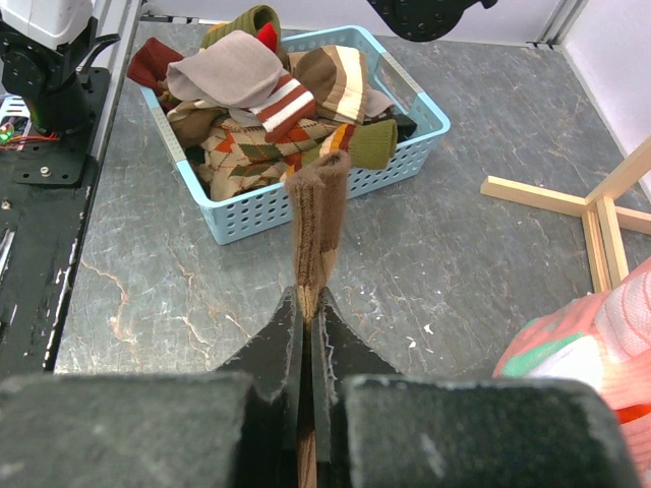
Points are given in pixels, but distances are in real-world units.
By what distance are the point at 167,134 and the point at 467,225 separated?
35.1 cm

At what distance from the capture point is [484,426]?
0.105 feet

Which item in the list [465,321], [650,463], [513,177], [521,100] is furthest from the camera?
[521,100]

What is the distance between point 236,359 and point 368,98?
0.477 metres

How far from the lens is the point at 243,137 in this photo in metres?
0.446

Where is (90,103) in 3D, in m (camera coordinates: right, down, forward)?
(-0.291, -0.174, 0.532)

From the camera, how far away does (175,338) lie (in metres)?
0.406

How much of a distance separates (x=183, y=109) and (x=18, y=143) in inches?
8.18

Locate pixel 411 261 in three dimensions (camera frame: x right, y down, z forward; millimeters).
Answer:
(95, 20, 489)

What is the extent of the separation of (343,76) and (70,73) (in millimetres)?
275

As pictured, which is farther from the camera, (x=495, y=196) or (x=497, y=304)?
(x=495, y=196)

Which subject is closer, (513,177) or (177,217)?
(177,217)

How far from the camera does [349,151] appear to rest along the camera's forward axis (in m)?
0.423

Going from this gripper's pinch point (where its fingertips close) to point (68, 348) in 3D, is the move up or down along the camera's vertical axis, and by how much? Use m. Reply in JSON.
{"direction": "down", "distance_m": 0.077}

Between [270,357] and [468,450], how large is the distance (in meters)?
0.059

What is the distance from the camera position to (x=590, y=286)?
50.7cm

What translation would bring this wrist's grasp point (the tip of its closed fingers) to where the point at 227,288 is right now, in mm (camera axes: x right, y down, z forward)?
(-94, 27, 291)

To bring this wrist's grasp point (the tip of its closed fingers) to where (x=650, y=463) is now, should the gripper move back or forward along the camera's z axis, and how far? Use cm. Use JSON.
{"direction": "forward", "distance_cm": 6.2}

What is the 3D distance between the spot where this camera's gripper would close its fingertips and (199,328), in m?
0.295

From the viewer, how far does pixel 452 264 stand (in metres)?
0.495

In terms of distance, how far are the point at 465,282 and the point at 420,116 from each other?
20.0 centimetres

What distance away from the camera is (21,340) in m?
0.383

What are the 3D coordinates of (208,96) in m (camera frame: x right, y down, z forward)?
(-0.115, -0.144, 0.424)

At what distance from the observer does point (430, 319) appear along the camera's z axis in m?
0.455

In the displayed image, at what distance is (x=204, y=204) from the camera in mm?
391

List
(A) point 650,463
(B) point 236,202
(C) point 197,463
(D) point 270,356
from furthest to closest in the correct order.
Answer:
(B) point 236,202
(A) point 650,463
(D) point 270,356
(C) point 197,463

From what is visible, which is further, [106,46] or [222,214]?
[106,46]
